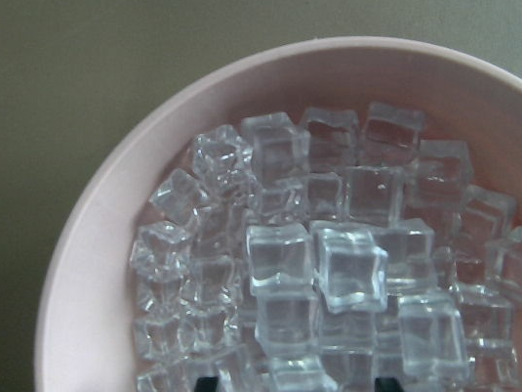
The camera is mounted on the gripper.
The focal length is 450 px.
- How wide is the ice at (375, 189), so I know how far to open the claw?
- From the image, the width of the ice at (375, 189) is estimated at 0.024 metres.
- Give the 3D distance separating the matt pink bowl at (513, 127) and the ice at (375, 189).
- The distance of the matt pink bowl at (513, 127) from the ice at (375, 189) is about 0.055 metres.
